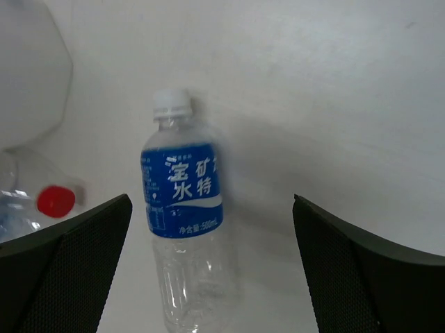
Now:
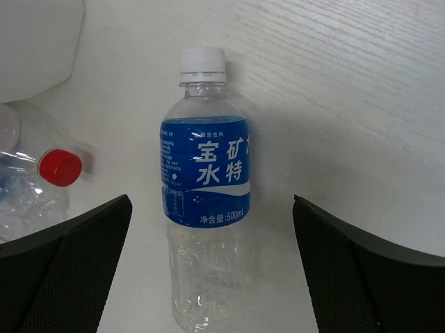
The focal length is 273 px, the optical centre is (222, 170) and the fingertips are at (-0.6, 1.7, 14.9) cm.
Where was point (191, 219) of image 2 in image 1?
[171, 231]
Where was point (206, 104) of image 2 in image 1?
[177, 133]
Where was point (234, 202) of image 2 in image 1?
[207, 213]
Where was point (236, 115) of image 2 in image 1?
[203, 140]
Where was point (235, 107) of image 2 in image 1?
[202, 134]
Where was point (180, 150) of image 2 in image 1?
[157, 173]
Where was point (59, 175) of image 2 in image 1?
[55, 207]
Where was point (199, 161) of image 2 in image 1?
[174, 180]
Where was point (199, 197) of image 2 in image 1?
[176, 210]
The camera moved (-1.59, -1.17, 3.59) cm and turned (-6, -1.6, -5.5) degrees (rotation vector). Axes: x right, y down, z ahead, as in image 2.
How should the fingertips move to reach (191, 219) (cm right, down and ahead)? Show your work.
Same point in image 1: (171, 231)
Lens distortion: small
Without the rotation = (171, 231) rotated by (6, 1.6, 5.5) degrees = (175, 197)
Disparity in y = 197 - 219 = -22 px
Pixels from centre = 197 - 170 = 27 px
Depth = (focal length * move down - pixels from centre * move ahead) / disparity = (273 * (-1.17) - 27 * 3.59) / (-22) = (-319.41 - 96.93) / (-22) = -416.34 / (-22) = 18.9 cm
Right of the camera = (x - centre x) * depth / focal length = (191 - 222) * 18.9 / 273 = -2.1 cm
Down from the camera = (y - centre y) * depth / focal length = (219 - 170) * 18.9 / 273 = 3.4 cm
From the fingertips = (right, down, depth) - fingertips = (-2.1, 3.4, 18.9) - (-0.6, 1.7, 14.9) = (-1.5, 1.7, 4.0) cm
Between the fingers? no
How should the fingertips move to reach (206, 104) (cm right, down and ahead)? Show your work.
Same point in image 1: (177, 133)
Lens distortion: small
Without the rotation = (177, 133) rotated by (6, 1.6, 5.5) degrees = (189, 100)
Disparity in x = 189 - 206 = -17 px
Pixels from centre = 189 - 222 = -33 px
Depth = (focal length * move right - pixels from centre * move ahead) / disparity = (273 * (-1.59) - (-33) * 3.59) / (-17) = (-434.07 - (-118.47)) / (-17) = -315.6 / (-17) = 18.6 cm
Right of the camera = (x - centre x) * depth / focal length = (206 - 222) * 18.6 / 273 = -1.1 cm
Down from the camera = (y - centre y) * depth / focal length = (104 - 170) * 18.6 / 273 = -4.5 cm
From the fingertips = (right, down, depth) - fingertips = (-1.1, -4.5, 18.6) - (-0.6, 1.7, 14.9) = (-0.5, -6.2, 3.7) cm
Between the fingers? no
